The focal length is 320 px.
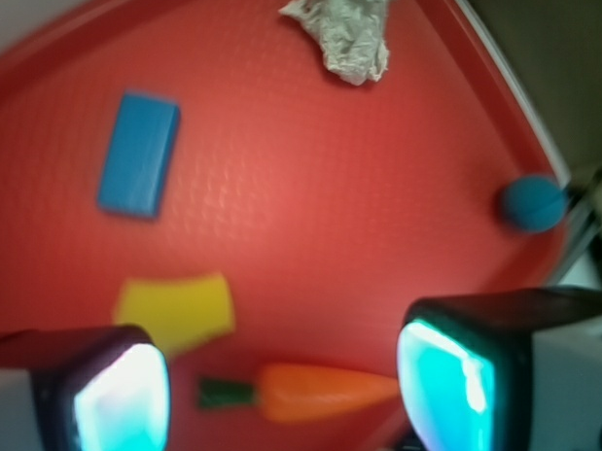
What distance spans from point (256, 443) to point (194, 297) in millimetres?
101

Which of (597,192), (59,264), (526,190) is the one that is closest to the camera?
(59,264)

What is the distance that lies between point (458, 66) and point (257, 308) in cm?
22.9

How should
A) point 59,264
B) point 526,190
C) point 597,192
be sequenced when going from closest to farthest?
point 59,264
point 526,190
point 597,192

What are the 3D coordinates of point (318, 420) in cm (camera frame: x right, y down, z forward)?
(1.1, 11.8, 18.8)

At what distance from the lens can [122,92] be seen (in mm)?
173

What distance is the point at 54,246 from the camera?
158mm

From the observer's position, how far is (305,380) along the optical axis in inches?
6.56

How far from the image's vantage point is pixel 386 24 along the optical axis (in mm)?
225

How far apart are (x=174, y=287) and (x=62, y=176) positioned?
9.0 centimetres

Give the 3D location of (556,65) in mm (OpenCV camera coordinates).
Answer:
(205, -128, 241)

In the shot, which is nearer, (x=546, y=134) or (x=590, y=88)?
(x=590, y=88)

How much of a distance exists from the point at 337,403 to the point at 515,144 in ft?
0.751

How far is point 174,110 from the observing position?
16.8 centimetres

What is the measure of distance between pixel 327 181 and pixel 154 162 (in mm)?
101

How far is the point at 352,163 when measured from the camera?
20.8 cm

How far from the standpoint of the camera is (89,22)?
6.28 inches

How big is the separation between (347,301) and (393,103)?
0.449ft

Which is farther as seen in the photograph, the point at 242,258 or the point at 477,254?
the point at 477,254

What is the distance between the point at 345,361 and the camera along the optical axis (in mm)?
197

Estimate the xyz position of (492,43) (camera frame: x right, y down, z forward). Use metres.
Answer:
(0.165, -0.157, 0.267)

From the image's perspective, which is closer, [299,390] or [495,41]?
[299,390]

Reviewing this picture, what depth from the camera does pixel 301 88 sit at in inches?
7.97
